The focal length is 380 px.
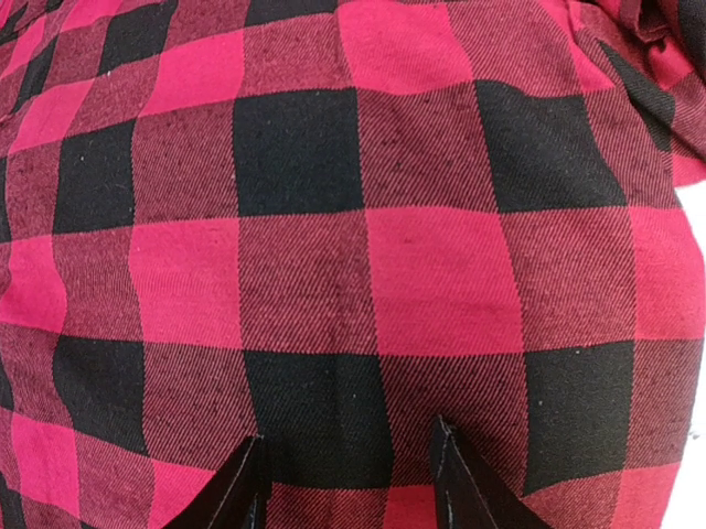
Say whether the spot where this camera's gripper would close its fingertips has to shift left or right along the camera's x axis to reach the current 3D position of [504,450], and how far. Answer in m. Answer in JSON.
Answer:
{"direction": "right", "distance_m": 0.040}

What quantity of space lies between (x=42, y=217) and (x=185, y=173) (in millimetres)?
74

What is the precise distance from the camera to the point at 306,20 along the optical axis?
11.1 centimetres

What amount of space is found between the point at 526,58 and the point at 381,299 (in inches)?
3.38

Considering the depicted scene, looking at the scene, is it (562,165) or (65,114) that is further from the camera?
(65,114)

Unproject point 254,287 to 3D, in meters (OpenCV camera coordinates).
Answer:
(-0.024, 0.007, 0.100)

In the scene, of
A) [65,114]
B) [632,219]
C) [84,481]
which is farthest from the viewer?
[65,114]

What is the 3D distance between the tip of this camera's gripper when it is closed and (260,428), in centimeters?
2.4

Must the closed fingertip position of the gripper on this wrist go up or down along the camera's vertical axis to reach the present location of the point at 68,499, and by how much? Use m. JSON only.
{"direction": "down", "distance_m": 0.044}

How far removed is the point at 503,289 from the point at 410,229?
1.11 inches

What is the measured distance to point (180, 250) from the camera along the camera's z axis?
0.107m

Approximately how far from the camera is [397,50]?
0.102 meters

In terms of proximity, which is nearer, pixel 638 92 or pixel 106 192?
pixel 638 92

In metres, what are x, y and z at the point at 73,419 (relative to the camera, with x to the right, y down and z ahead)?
(-0.100, 0.058, 0.107)

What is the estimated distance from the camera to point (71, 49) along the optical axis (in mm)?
135

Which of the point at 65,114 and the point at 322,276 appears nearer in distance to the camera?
the point at 322,276

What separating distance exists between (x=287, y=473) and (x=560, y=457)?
74mm

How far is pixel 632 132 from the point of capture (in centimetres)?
8.7

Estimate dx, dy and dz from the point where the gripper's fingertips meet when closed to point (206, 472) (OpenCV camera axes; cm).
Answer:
(-4.1, 1.0, 0.1)

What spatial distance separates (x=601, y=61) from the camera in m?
0.090

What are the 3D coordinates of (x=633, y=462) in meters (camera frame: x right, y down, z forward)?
(0.082, 0.057, 0.075)

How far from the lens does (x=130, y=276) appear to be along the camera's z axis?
108 millimetres

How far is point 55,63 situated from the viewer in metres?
0.135

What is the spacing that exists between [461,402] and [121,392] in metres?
0.102

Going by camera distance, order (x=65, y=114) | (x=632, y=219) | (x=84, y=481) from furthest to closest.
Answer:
(x=65, y=114)
(x=84, y=481)
(x=632, y=219)

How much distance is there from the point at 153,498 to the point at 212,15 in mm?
174

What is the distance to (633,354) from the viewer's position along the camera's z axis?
0.264ft
